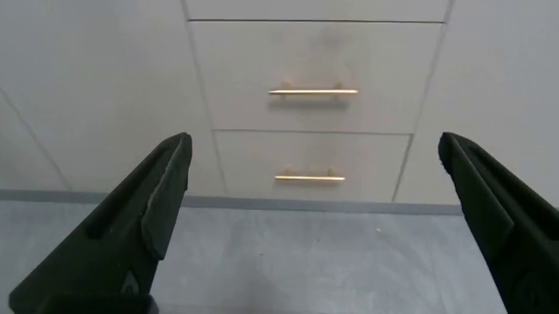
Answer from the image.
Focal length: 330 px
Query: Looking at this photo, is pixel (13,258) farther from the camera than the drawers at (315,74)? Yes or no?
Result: yes
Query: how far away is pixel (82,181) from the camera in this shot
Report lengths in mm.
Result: 895 mm
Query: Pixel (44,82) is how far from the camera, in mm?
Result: 659 mm
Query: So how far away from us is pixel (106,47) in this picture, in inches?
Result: 23.1 in
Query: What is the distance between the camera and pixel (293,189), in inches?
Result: 33.2 in
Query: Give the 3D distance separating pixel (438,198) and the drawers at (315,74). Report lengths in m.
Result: 0.483 m
